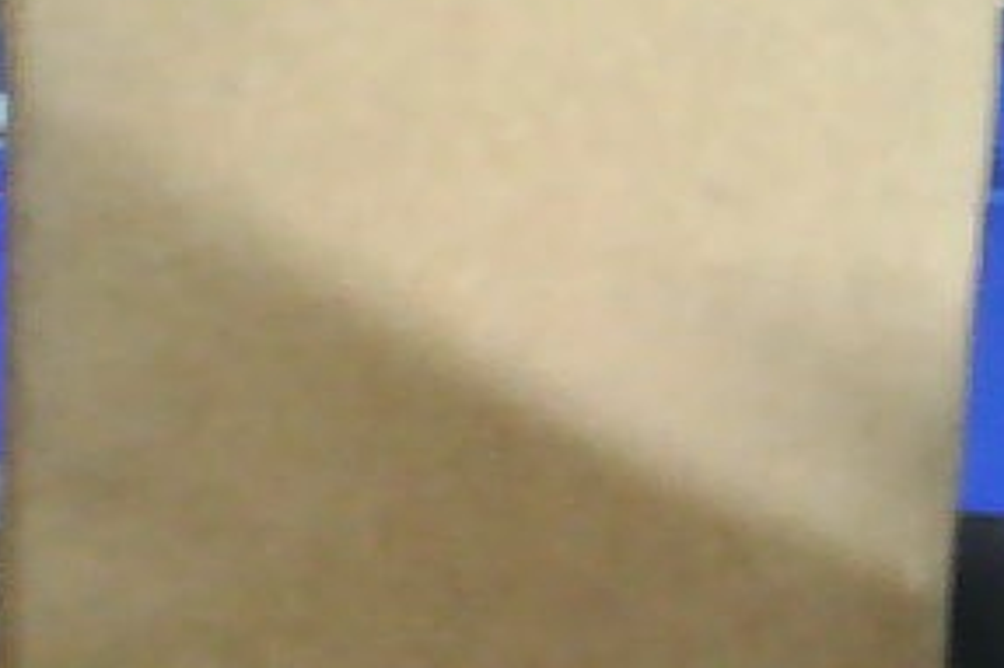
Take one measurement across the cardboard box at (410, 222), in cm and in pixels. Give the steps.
Real size ≈ 4.6 cm
Edges: (11, 220), (976, 226)
Size in the image = √((976 - 11)² + (226 - 220)²) = 965 px
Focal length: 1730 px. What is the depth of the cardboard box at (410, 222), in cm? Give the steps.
Depth = focal length · real size / size in the image = 1730 · 4.6 / 965 = 8.2 cm
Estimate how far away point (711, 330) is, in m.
0.082
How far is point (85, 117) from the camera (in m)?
0.082
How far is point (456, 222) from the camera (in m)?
0.081
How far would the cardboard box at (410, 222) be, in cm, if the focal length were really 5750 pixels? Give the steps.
Depth = focal length · real size / size in the image = 5750 · 4.6 / 965 = 27.4 cm
